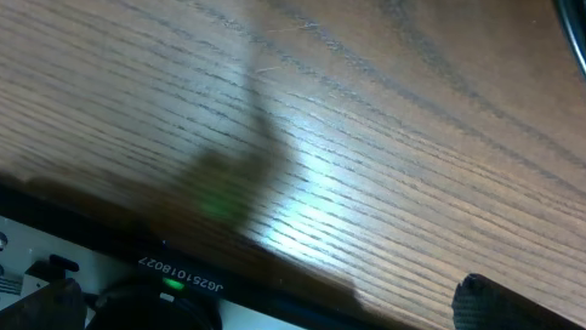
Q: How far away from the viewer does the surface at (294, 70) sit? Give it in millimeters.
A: 181 mm.
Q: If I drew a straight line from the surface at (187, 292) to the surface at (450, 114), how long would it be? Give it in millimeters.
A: 153 mm.
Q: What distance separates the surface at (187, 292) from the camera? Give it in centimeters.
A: 19.5 cm.
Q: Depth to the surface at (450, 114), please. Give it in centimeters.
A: 18.5 cm.
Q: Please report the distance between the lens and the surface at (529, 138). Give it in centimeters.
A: 18.8 cm.
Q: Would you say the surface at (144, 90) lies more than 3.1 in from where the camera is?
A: Yes.
